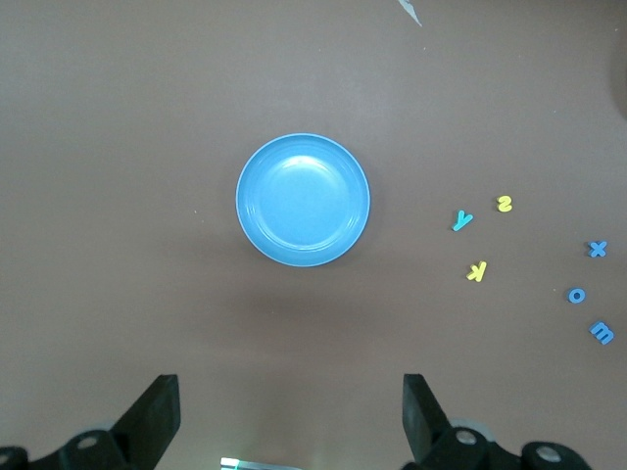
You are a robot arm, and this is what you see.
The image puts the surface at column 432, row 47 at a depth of 0.539 m.
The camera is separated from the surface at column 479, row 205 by 0.582 m.
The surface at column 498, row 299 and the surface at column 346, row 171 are 0.322 m apart.
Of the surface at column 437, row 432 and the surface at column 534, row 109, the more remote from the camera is the surface at column 534, row 109.
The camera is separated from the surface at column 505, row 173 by 0.573 m.
